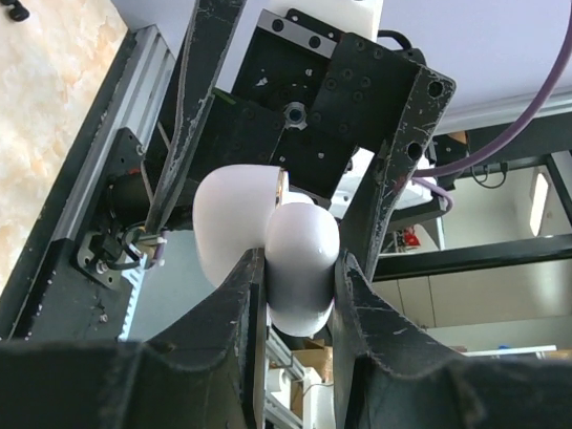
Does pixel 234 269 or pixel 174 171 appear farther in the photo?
pixel 174 171

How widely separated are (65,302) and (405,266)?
413.8 centimetres

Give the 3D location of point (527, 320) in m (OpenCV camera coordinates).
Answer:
(2.251, 0.987, 4.164)

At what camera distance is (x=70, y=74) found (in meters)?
0.497

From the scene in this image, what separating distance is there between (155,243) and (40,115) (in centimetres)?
21.8

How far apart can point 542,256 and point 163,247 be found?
4.319 m

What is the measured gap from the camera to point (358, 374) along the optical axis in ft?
0.255

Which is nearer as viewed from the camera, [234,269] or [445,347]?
[445,347]

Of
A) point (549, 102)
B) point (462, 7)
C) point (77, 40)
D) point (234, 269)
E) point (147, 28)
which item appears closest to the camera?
point (234, 269)

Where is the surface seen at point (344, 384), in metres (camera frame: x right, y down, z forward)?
(0.013, 0.037, 0.098)

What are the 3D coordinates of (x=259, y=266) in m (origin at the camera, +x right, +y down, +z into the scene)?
(-0.007, 0.015, 0.127)

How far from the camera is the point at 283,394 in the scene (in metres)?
0.968

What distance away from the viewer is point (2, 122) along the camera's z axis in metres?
0.404

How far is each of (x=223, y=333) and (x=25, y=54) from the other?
18.30 inches

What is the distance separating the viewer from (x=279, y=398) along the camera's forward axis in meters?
0.936

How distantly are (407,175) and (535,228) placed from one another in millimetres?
4773

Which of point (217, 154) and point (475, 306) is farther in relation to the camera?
point (475, 306)

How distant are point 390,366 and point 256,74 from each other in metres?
0.203

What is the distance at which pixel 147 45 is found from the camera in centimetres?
66.7

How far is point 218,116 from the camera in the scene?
23.5cm

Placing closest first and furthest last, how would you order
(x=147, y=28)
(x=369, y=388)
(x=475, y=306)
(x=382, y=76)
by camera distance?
(x=369, y=388) → (x=382, y=76) → (x=147, y=28) → (x=475, y=306)

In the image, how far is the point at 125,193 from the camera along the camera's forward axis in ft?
1.661

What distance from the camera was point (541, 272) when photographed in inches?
162.71
